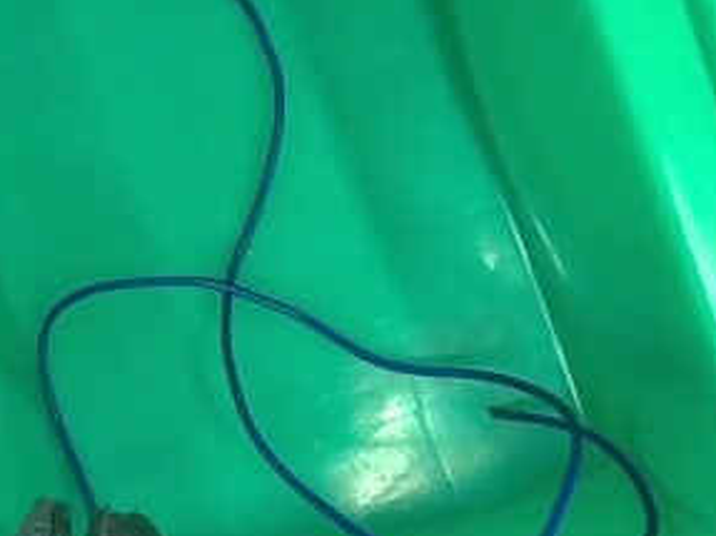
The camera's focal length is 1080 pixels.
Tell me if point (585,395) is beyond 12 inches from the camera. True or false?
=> False.
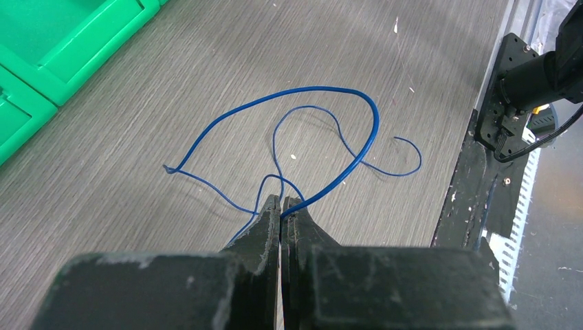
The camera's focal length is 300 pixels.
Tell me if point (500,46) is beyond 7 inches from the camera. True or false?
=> True.
